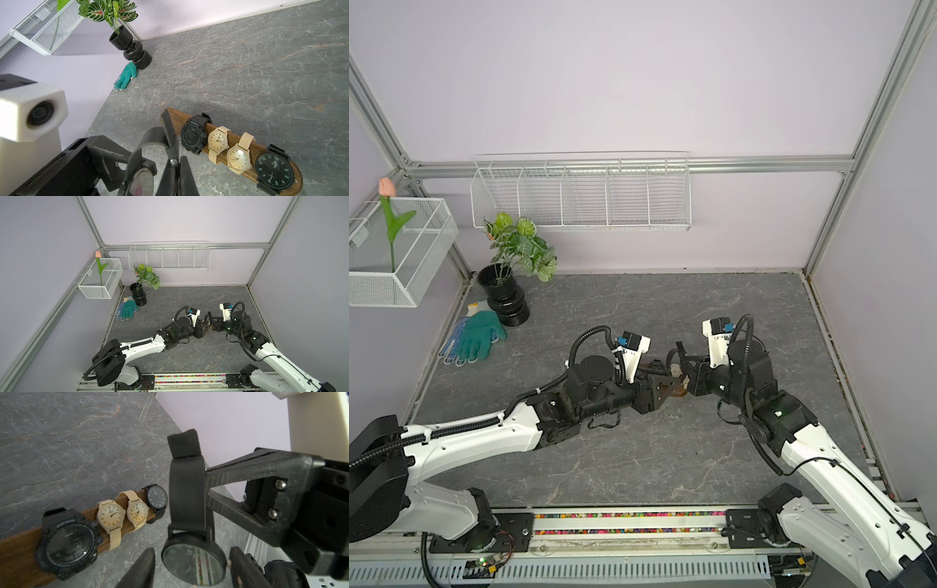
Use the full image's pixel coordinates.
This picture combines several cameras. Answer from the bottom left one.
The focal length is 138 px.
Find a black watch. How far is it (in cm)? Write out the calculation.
Position in the image: (192, 563)
Endpoints: (172, 460), (199, 585)
Span in pixels = sqrt((199 - 172)**2 + (585 - 460)**2) = 128 px
Actual span ~ 7.4 cm
Depth = focal length * actual span / span in pixels = 138 * 7.4 / 128 = 8.0 cm
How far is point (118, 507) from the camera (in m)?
0.194
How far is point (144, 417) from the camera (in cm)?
50.4
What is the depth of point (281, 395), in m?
0.090
